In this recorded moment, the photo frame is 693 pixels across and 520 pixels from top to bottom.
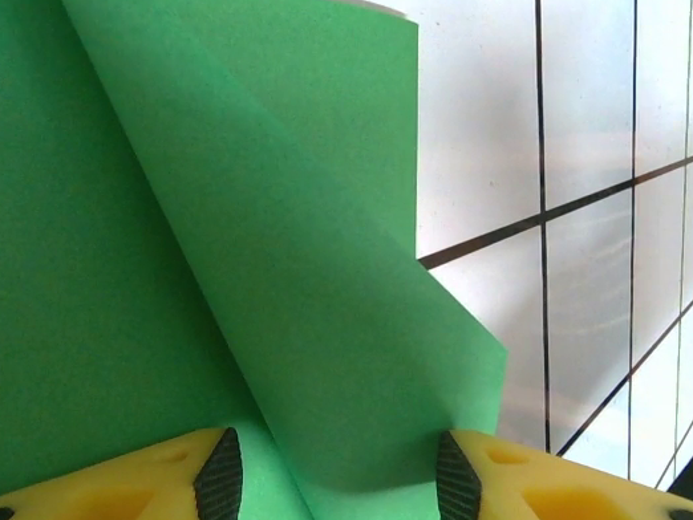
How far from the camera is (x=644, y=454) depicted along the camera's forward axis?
0.31m

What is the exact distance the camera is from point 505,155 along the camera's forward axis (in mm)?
165

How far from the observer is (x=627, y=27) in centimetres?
23.3

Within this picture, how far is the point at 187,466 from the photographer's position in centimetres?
7.4

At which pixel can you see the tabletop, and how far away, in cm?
[599,139], 22.0 cm

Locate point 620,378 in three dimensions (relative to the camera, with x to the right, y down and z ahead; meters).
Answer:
(0.138, 0.060, 0.266)

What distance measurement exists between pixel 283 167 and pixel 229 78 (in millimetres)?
14

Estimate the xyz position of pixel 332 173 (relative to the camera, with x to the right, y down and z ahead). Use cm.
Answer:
(-0.3, -1.8, 11.0)

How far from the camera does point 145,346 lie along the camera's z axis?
0.08 m

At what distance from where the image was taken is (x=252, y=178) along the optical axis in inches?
2.95

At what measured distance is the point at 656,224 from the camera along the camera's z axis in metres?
0.29

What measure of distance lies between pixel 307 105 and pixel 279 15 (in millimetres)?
17

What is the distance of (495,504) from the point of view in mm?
66

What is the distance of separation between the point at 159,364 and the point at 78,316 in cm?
1.5

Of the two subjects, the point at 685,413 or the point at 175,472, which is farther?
the point at 685,413

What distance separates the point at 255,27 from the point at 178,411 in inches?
2.71

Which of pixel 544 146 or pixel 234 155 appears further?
pixel 544 146

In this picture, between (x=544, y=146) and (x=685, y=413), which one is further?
(x=685, y=413)
